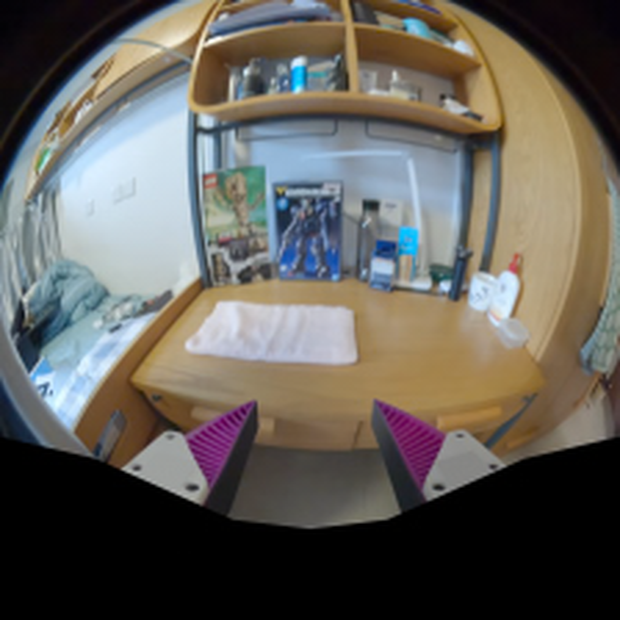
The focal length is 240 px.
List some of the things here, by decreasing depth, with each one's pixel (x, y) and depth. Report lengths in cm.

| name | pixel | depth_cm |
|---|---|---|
| white desk lamp | [422, 280] | 70.8 |
| clear plastic bottle | [369, 225] | 66.5 |
| blue box | [383, 258] | 64.7 |
| blue robot model box | [308, 214] | 64.3 |
| blue box | [408, 236] | 63.5 |
| black cylindrical bottle | [460, 258] | 57.0 |
| white cup | [482, 283] | 55.0 |
| white towel | [236, 330] | 51.1 |

